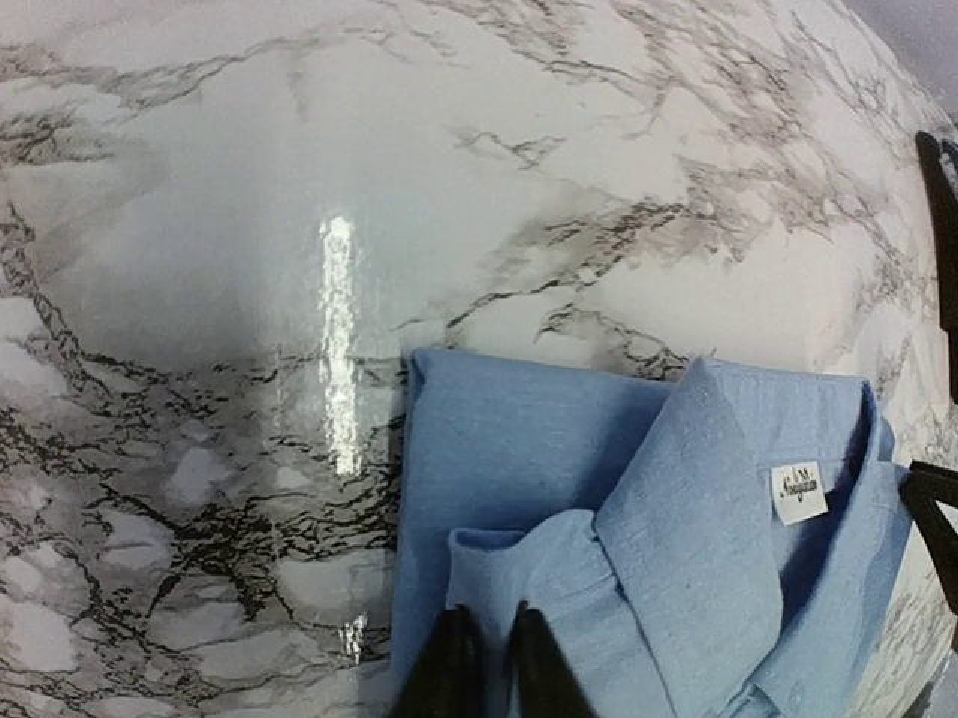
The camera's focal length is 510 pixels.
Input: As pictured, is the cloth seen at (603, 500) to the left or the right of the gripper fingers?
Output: right
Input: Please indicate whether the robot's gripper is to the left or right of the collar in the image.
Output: left
